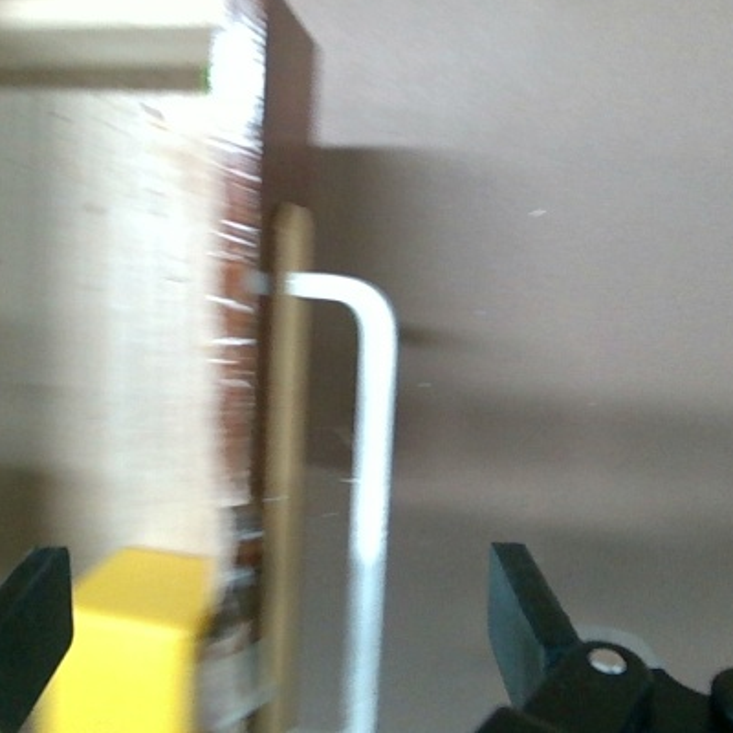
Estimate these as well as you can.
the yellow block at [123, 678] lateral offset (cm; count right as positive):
-4.9
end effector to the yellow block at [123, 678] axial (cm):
3.6
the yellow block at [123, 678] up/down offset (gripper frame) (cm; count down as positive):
+5.1
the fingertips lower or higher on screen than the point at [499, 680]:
higher
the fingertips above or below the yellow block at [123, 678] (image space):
above
